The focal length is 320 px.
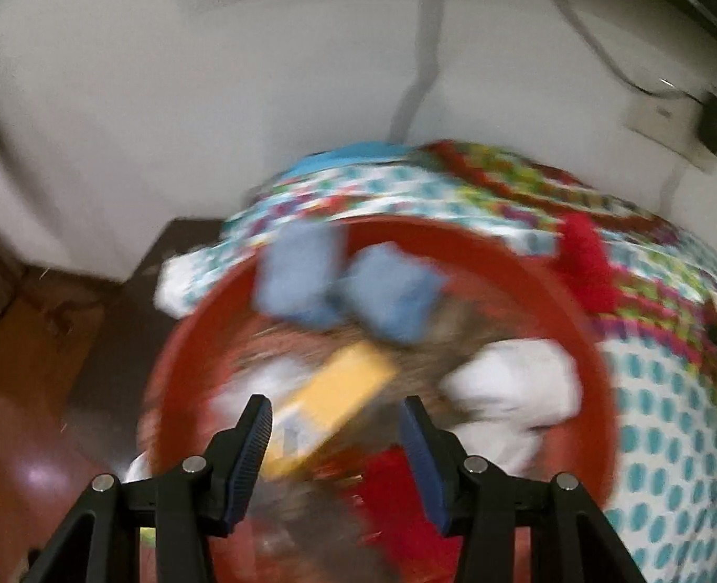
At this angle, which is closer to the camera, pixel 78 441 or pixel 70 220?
pixel 78 441

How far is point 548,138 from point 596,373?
0.921 ft

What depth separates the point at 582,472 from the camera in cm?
15.7

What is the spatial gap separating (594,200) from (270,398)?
0.424 m

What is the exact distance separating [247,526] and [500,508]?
18.2 cm

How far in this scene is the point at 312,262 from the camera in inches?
8.52

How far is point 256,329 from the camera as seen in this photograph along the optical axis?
25.5 centimetres

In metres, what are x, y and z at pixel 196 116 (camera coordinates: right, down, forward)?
(-0.241, -0.275, 0.398)

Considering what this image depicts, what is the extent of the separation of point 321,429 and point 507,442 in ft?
0.356

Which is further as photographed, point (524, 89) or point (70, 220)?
point (70, 220)

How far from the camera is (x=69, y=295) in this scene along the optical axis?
110.0cm

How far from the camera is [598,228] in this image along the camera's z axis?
11.87 inches

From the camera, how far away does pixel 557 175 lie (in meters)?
0.333

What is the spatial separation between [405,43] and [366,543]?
1.456 feet

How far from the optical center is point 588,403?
0.585 feet

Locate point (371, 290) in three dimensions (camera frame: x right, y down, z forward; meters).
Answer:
(0.009, 0.000, 0.225)

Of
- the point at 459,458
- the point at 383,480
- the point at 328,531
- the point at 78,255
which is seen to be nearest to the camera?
the point at 459,458

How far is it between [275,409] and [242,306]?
0.111m

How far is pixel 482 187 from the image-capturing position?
0.340 metres

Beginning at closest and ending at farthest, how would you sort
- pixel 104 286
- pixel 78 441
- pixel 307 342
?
pixel 307 342 → pixel 78 441 → pixel 104 286

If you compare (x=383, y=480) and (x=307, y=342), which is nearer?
(x=383, y=480)

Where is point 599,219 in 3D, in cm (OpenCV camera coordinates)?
(30.0, -9.4, 31.0)

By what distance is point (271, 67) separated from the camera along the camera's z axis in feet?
1.061
